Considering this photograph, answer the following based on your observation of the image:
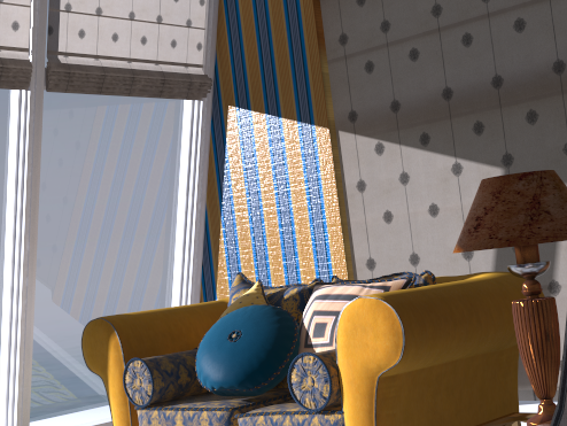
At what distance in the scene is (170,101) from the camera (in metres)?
32.4

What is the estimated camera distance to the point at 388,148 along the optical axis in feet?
20.0

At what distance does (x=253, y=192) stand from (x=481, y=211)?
371 centimetres

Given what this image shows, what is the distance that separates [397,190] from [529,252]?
289cm

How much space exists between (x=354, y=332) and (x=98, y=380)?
28088mm

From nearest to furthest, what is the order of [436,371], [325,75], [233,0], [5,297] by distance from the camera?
[436,371] → [325,75] → [233,0] → [5,297]

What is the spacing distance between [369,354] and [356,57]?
9.95 feet

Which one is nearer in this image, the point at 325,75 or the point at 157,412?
the point at 157,412

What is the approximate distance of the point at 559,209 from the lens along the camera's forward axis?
306 centimetres

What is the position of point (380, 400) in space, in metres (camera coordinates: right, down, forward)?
(0.33, 0.65, 3.56)

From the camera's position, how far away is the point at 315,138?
641cm

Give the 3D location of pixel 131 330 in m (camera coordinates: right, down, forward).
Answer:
(-0.69, 0.53, 4.57)

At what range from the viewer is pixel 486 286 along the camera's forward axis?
13.0ft

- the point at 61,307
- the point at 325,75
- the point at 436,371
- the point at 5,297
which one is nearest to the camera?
the point at 436,371

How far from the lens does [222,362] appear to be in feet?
13.5

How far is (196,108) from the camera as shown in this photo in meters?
6.92

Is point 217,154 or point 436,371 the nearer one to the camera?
point 436,371

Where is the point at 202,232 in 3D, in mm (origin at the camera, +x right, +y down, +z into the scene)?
(-562, 135, 7035)

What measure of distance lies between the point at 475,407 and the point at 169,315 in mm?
1529

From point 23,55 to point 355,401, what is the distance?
10.5ft

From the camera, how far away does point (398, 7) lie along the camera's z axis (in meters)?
6.01

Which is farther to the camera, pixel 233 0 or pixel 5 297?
pixel 5 297

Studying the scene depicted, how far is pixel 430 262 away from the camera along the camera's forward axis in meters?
5.93
